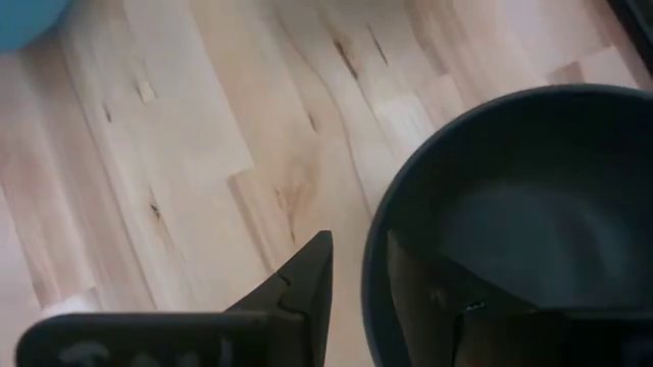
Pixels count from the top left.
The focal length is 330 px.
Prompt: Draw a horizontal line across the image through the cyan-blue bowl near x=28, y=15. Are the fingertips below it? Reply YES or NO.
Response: YES.

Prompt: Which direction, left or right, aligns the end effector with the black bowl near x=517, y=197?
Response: Right.

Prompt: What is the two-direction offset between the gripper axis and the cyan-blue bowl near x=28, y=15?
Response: Left 19.5 cm, then up 8.2 cm.

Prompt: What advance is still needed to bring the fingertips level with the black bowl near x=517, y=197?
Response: 5.4 cm.

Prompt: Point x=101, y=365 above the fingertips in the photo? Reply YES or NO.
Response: NO.

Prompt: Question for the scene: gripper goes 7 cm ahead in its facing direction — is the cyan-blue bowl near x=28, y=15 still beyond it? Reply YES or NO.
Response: YES.

